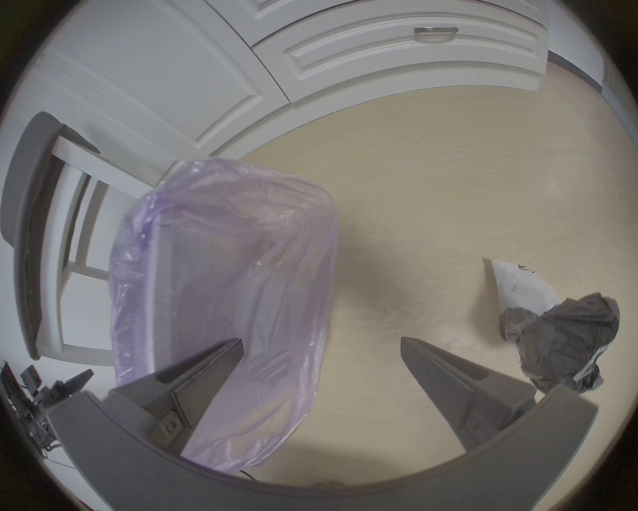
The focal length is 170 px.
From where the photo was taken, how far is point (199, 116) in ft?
1.144

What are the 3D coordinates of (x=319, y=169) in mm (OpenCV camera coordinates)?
(2, -192, 360)

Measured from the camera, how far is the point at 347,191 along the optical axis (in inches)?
12.36

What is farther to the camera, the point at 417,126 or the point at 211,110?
the point at 211,110

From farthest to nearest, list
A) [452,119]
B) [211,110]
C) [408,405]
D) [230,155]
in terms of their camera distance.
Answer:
[230,155]
[211,110]
[452,119]
[408,405]

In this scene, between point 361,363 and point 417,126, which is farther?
point 417,126

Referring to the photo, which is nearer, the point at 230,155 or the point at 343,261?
the point at 343,261

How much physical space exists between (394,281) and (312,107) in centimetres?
48.8

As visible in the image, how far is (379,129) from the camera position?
1.053ft

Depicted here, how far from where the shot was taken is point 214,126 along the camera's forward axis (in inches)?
15.62

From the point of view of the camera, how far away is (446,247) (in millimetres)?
216

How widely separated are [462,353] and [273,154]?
61.5 centimetres

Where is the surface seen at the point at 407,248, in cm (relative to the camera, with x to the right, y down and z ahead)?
(13.4, -1.2, 24.2)

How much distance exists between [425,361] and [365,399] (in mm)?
219

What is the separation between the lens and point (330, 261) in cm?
28.8

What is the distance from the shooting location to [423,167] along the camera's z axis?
0.260m

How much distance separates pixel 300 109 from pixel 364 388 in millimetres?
641

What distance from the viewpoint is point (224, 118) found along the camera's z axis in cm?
37.9

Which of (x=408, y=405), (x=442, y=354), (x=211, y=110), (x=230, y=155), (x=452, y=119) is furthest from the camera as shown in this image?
(x=230, y=155)

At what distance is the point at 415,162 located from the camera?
0.268m

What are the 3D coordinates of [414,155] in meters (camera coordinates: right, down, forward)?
(0.181, -0.189, 0.272)

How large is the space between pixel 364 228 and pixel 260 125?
0.454 metres

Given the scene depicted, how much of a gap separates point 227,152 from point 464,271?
72.9cm
